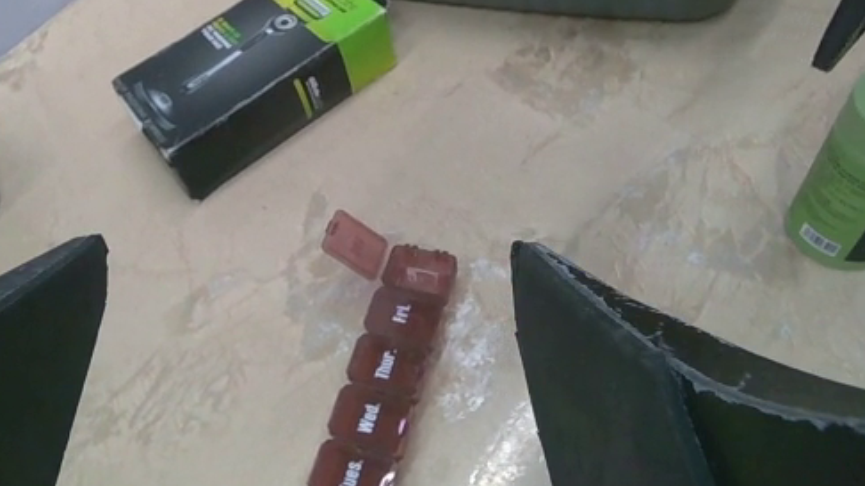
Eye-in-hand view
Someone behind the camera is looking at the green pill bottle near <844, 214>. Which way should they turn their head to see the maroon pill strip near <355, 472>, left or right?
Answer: left
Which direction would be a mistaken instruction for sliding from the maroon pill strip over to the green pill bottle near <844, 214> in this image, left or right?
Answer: left
